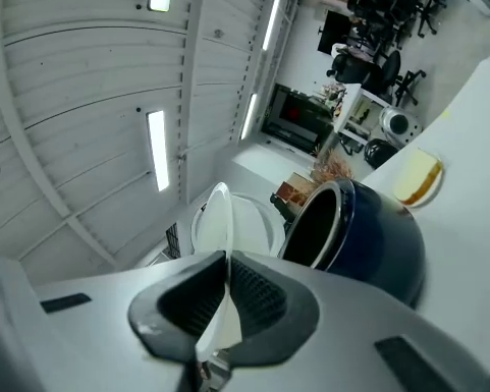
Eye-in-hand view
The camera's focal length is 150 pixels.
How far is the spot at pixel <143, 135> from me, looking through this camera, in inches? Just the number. 66.7
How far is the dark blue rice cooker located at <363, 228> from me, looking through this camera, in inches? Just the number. 6.9
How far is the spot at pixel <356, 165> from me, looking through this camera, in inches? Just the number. 96.1
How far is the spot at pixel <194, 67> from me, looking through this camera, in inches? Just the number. 59.9
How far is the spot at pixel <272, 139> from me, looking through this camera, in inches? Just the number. 197.4
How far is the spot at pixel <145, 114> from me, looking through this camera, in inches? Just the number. 60.3
